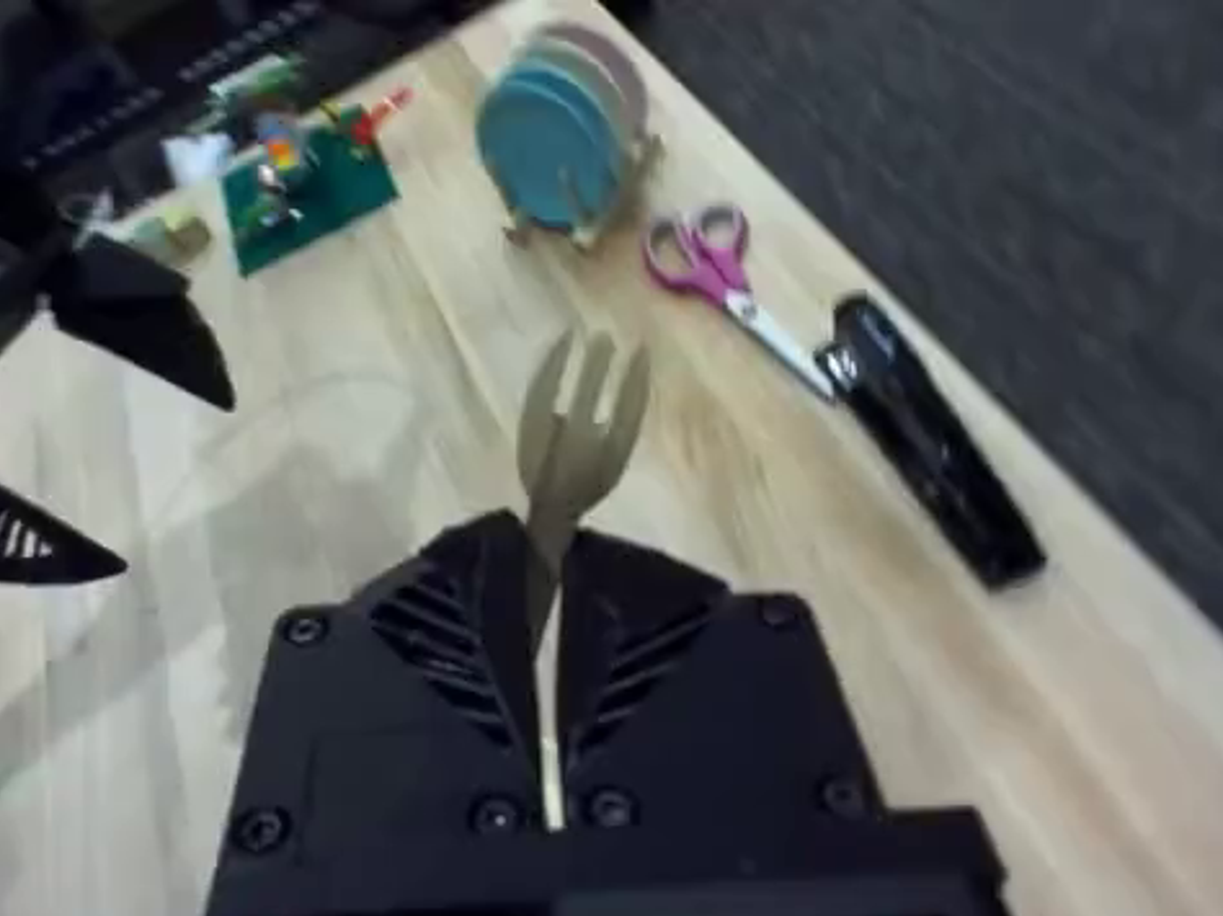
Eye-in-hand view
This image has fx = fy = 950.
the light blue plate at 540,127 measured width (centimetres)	11.2
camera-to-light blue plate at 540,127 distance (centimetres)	66.9
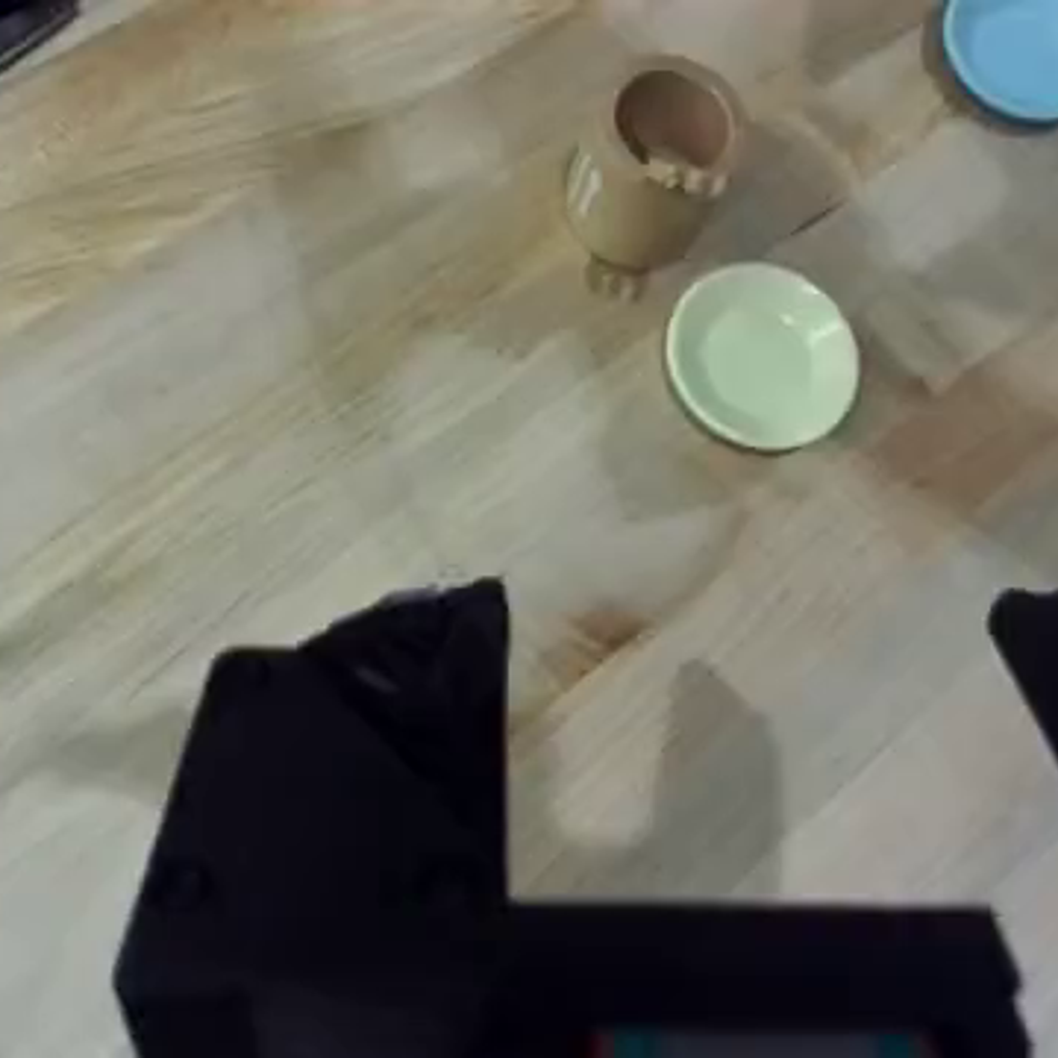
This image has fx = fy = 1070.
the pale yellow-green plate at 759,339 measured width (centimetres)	7.9
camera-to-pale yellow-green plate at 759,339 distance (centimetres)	43.4
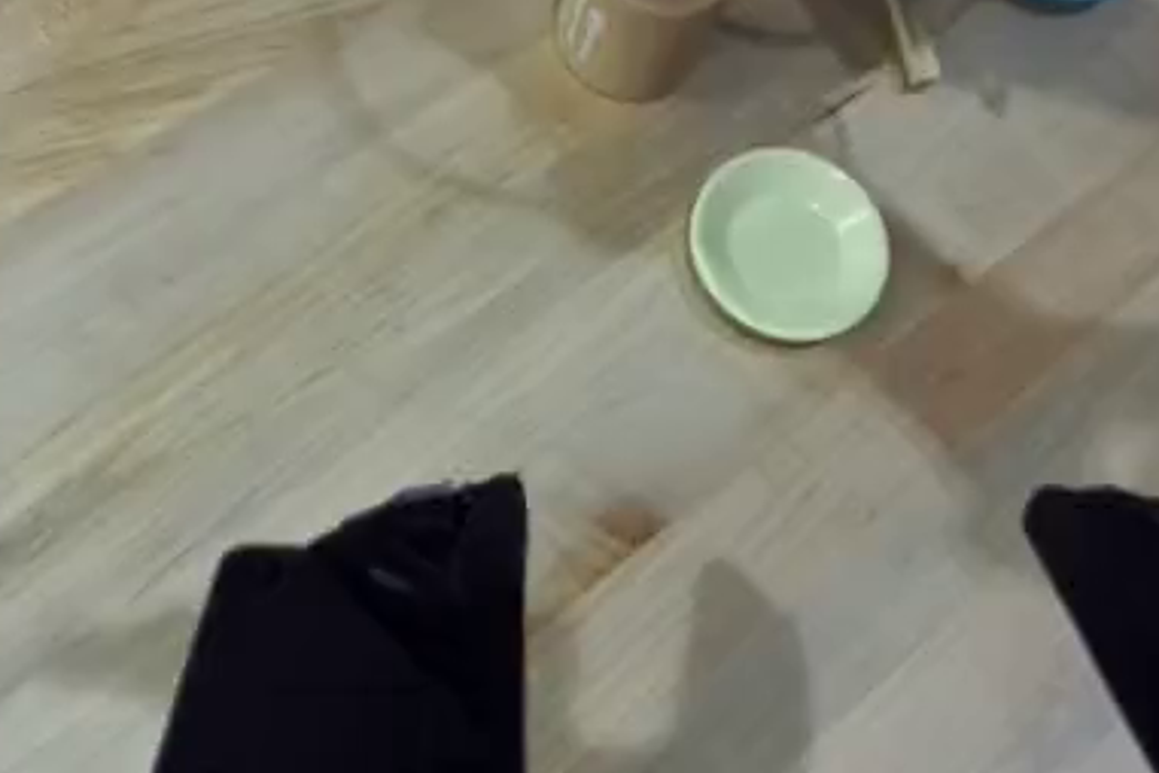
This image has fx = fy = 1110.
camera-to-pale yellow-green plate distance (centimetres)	43.4
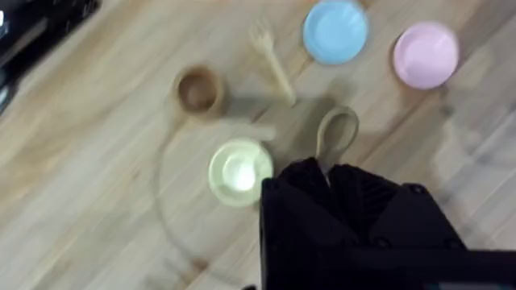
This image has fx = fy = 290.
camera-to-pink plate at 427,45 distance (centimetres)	36.7
